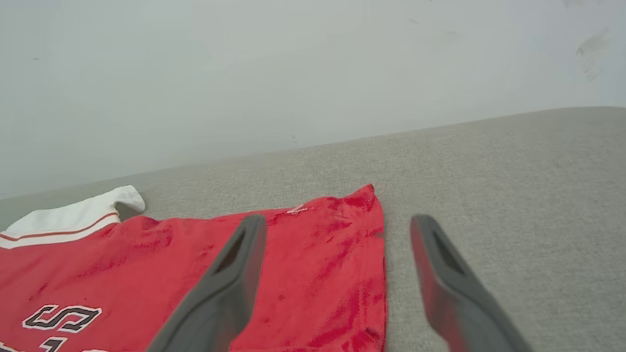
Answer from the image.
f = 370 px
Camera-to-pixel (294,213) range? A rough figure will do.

About 0.33 meters.

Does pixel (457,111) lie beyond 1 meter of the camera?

no

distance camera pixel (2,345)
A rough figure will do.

About 0.27 meters.

